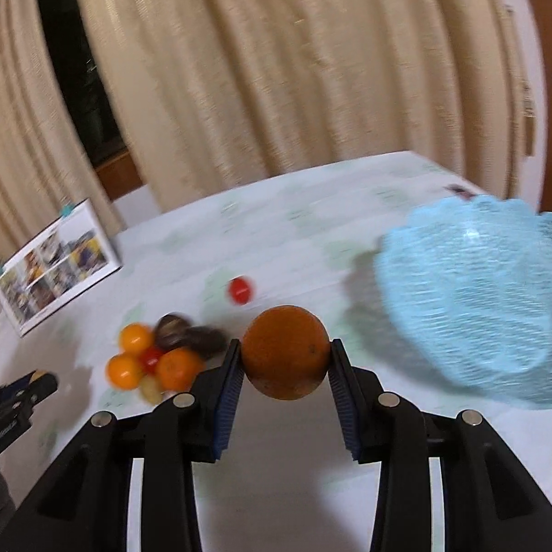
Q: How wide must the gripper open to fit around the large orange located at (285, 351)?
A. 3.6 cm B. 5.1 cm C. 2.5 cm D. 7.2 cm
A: A.
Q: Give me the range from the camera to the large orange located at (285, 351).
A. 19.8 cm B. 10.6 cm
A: B.
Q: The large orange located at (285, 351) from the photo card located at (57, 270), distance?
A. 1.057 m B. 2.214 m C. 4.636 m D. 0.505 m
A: D.
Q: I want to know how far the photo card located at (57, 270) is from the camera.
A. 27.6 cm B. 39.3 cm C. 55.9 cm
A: B.
